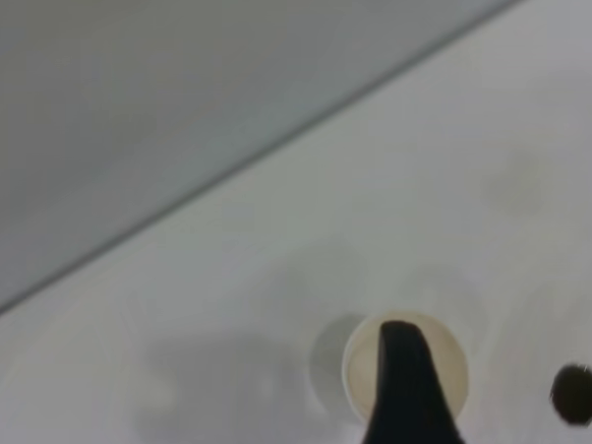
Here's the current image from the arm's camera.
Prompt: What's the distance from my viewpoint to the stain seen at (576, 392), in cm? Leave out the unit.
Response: 53.7

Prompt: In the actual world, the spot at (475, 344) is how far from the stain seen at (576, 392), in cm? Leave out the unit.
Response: 9.2

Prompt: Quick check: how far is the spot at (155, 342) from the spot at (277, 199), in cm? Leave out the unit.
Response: 16.5

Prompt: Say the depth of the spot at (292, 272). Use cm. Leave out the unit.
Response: 55.3

